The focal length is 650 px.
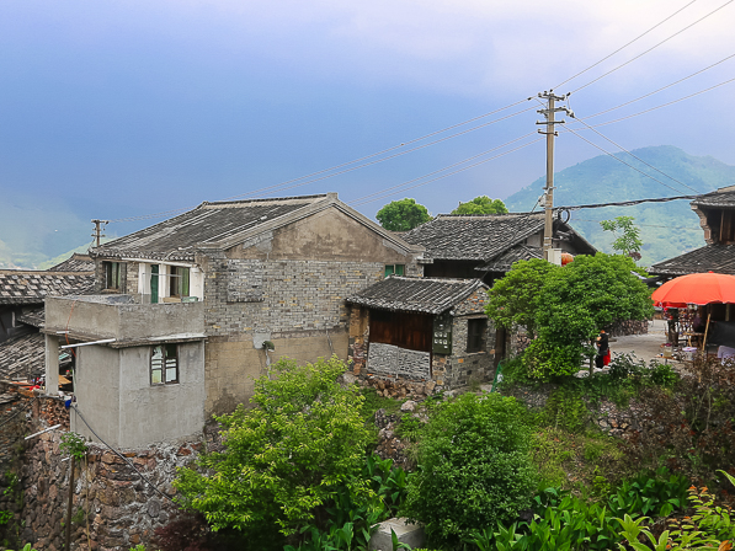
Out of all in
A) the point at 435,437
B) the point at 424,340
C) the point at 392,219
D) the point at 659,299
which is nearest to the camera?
the point at 435,437

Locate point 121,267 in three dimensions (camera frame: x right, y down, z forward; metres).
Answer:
(-7.92, -0.20, 20.50)

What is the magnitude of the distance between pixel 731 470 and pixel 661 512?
153 cm

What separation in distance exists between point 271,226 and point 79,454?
7.55 metres

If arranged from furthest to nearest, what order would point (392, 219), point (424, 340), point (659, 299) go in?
point (392, 219) > point (424, 340) > point (659, 299)

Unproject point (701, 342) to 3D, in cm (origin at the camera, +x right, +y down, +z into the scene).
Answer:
(873, 184, 1772)

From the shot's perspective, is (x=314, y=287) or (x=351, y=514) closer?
(x=351, y=514)

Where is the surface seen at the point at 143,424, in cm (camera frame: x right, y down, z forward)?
(-531, 357, 1496)

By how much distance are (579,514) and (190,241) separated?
12306 millimetres

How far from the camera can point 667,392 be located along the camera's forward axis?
14388mm

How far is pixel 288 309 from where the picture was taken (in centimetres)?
1854

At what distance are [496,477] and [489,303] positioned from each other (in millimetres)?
5993

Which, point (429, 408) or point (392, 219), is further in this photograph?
point (392, 219)

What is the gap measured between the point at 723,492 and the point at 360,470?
7207mm

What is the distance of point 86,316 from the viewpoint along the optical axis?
15.1 metres

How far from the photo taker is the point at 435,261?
26593 millimetres

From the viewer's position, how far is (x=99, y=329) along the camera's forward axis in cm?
1473

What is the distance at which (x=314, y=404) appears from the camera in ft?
47.2

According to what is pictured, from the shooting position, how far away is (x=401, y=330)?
19064 mm

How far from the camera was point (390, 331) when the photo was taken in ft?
63.6

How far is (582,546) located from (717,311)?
29.3 ft

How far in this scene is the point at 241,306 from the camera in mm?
17411

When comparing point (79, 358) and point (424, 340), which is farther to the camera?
point (424, 340)
